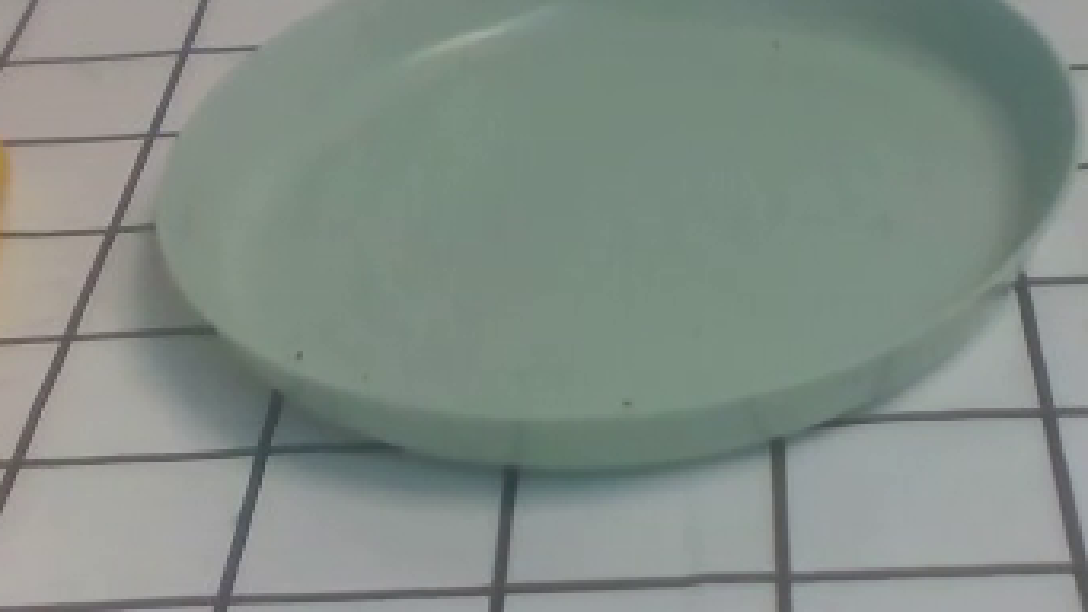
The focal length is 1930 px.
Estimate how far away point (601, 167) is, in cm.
43.3
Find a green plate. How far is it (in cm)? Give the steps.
Position in the image: (617, 183)
Endpoints: (157, 197), (1057, 197)
Apparent size = 1057 - 157 = 900 px
Actual size: about 18.7 cm
Depth = focal length * actual size / apparent size = 1930 * 18.7 / 900 = 40.1 cm
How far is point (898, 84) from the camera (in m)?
0.45
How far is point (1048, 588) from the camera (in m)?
0.33
